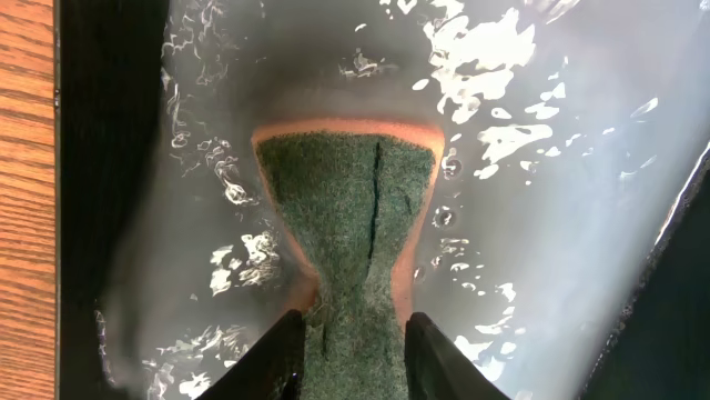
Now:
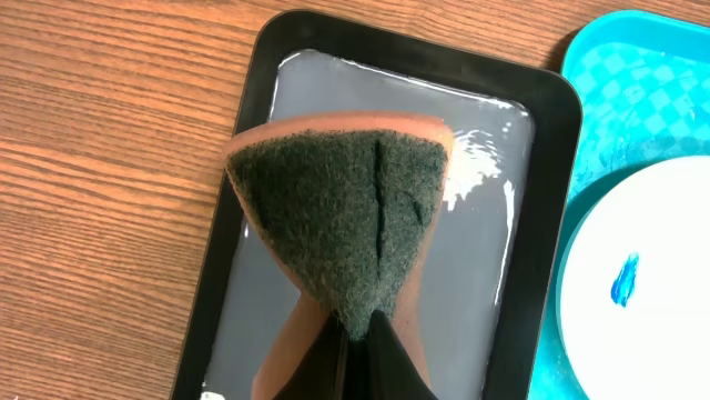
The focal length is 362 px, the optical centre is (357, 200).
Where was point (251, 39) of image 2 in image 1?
out of view
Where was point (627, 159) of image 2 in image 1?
out of view
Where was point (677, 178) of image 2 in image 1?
out of view
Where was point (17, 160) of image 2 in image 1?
out of view
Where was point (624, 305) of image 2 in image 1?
out of view
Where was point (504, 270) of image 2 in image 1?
[648, 262]
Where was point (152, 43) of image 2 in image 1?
out of view
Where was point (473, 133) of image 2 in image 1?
out of view
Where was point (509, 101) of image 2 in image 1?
out of view
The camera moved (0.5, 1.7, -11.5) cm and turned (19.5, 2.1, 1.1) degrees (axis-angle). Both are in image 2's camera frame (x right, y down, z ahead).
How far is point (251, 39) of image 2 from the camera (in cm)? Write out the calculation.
Same point in image 1: out of view, so can't triangulate
Depth by eye: about 23.3 cm
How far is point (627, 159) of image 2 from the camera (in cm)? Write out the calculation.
Same point in image 1: out of view, so can't triangulate
Depth by eye: about 24.2 cm
